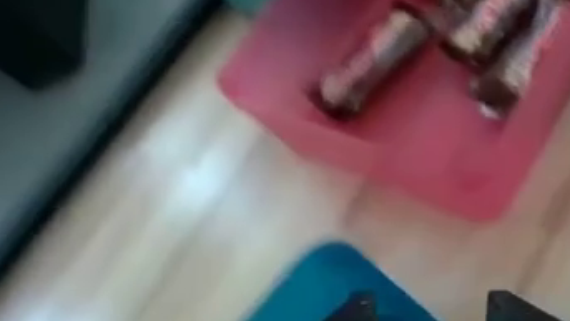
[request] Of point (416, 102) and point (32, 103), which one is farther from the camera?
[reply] point (32, 103)
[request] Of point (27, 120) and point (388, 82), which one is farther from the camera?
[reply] point (27, 120)
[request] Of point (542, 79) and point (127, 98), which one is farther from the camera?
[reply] point (127, 98)
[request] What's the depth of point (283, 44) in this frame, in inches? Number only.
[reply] 14
